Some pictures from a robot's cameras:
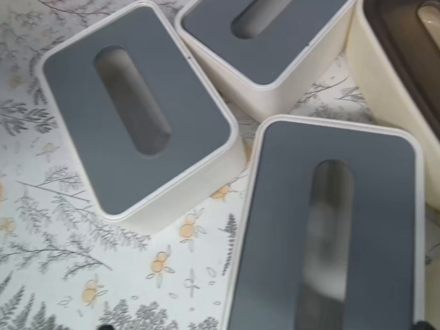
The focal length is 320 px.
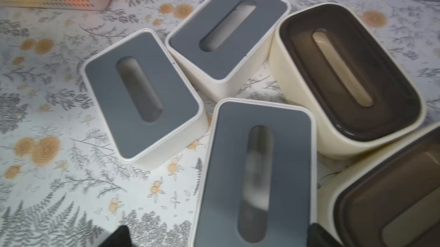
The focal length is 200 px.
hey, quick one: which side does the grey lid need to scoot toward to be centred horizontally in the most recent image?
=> right
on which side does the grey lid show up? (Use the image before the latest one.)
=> left
